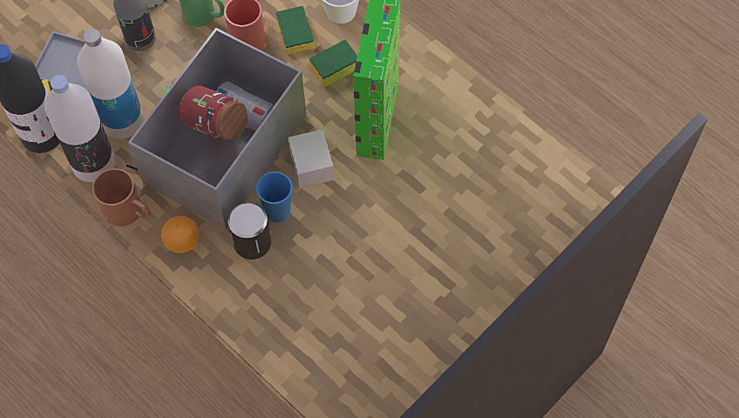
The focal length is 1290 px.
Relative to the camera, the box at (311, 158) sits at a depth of 2.53 metres.
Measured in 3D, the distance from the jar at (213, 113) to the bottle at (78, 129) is 0.25 metres.
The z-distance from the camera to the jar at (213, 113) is 2.43 metres.
